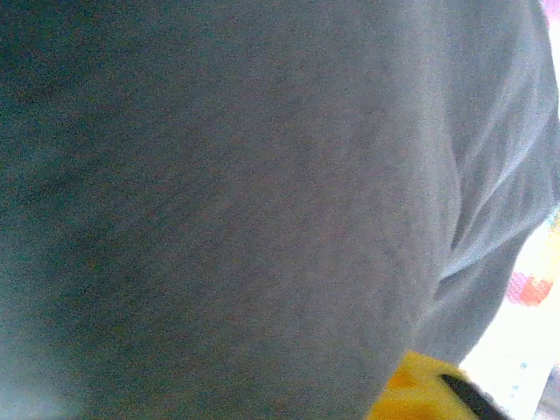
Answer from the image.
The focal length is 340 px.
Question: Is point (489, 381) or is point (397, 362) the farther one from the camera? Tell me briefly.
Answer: Of the pair point (489, 381) and point (397, 362), the one farther out is point (489, 381).

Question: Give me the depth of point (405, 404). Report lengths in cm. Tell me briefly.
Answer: Relative to the camera, point (405, 404) sits at a depth of 5.8 centimeters.

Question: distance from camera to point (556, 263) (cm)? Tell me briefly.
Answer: The estimated depth of point (556, 263) from the camera is 42.5 centimeters.

